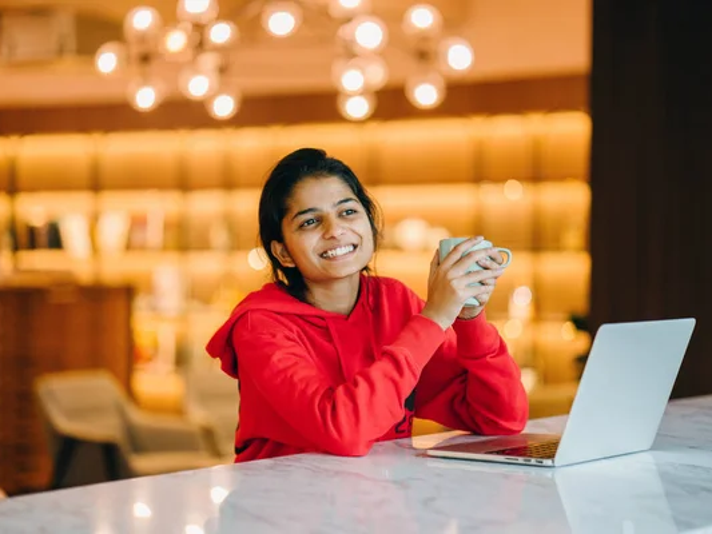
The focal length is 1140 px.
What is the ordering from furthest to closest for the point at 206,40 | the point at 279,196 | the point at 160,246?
the point at 160,246
the point at 206,40
the point at 279,196

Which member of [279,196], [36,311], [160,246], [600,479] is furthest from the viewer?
[160,246]

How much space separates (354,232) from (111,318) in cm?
549

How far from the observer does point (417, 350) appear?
1775mm

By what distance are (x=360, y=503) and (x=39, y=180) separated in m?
7.80

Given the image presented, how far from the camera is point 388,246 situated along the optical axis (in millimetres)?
7569

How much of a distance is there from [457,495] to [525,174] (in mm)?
5929

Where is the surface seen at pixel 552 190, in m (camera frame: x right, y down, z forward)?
(1.23, -0.48, 7.15)

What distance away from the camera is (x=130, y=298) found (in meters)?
7.28

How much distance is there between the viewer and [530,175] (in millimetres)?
7161

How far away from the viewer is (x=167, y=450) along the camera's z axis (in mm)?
6323

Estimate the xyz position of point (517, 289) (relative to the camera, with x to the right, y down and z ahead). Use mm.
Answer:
(1034, 141, 7294)

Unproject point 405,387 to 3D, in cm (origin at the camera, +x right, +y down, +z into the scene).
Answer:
(8, 19, 177)

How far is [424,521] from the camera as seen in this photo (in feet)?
4.07

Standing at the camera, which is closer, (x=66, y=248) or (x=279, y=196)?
(x=279, y=196)

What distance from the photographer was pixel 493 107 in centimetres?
719

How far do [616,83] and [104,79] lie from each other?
17.4 ft

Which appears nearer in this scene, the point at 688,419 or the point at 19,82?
the point at 688,419

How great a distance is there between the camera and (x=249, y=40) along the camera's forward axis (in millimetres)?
5042

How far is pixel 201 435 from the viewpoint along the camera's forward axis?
20.5ft

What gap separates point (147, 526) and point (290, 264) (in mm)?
887

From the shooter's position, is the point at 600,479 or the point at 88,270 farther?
the point at 88,270

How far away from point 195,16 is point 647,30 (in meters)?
1.76
